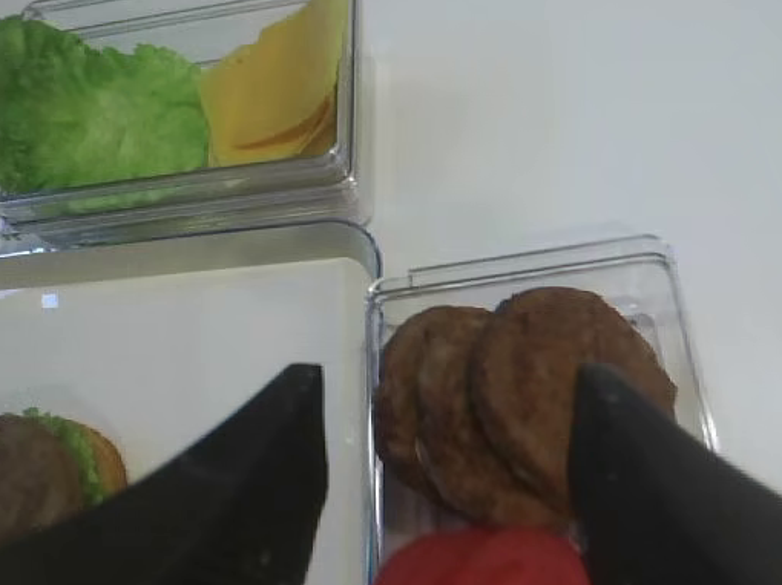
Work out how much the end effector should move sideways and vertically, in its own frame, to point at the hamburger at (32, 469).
It's 17.8 cm to the left and 13.3 cm down in the gripper's frame.
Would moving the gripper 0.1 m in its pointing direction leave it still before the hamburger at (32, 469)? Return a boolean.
true
